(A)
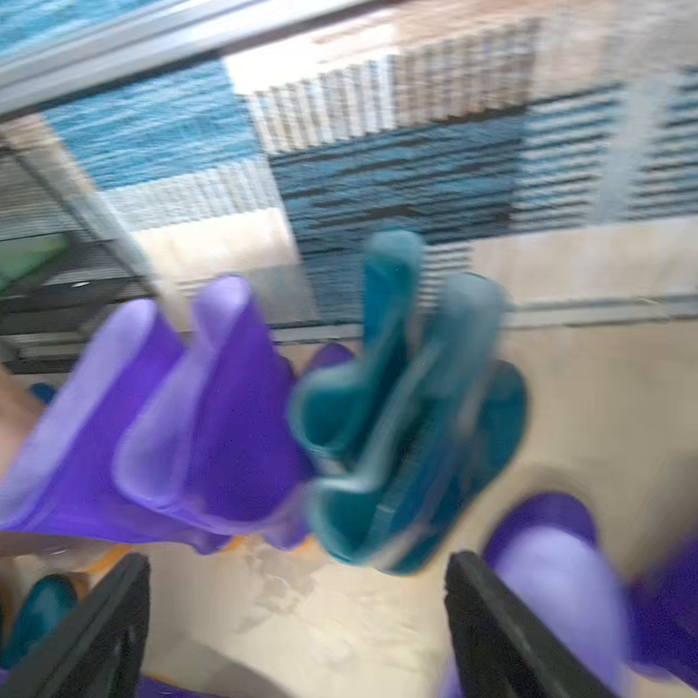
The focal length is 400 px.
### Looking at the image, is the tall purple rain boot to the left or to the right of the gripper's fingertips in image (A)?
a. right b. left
b. left

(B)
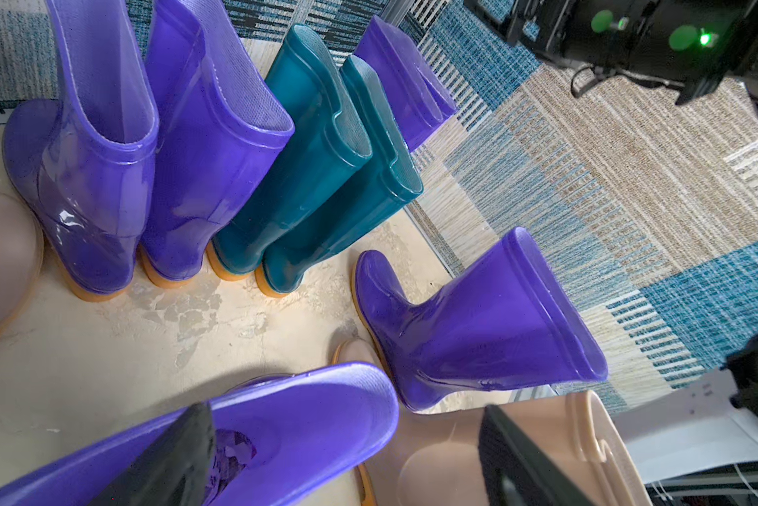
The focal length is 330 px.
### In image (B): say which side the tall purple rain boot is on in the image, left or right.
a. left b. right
b. right

